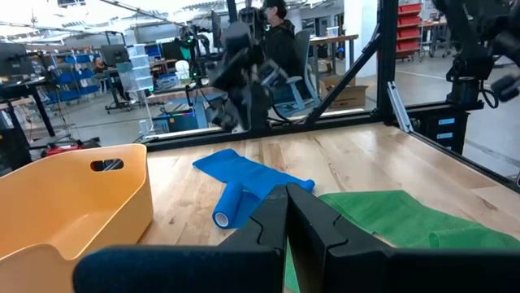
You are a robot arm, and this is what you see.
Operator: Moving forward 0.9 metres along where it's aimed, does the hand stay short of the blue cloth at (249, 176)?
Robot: No.
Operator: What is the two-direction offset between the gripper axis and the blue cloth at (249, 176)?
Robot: 35 millimetres to the left / 177 millimetres down.
